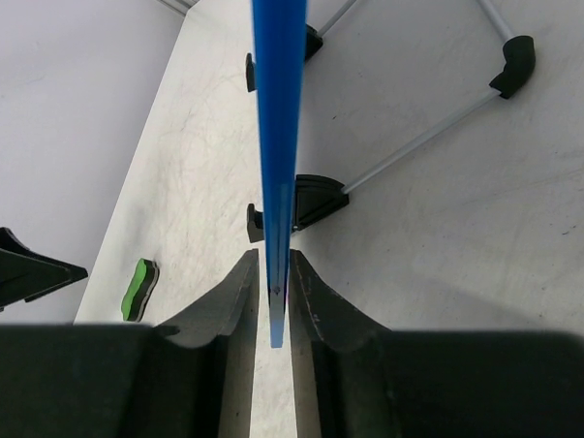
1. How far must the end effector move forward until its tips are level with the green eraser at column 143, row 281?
0.136 m
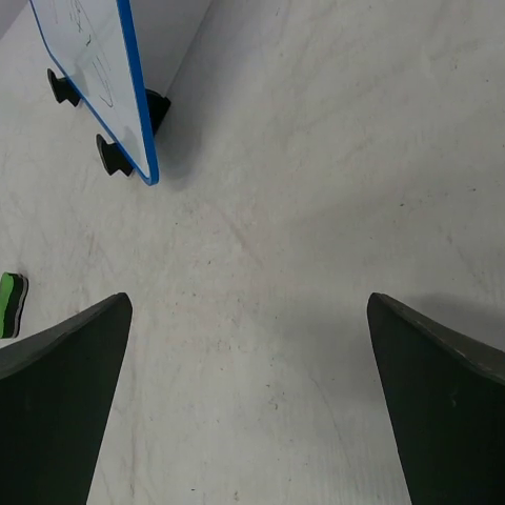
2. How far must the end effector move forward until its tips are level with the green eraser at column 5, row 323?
0.150 m
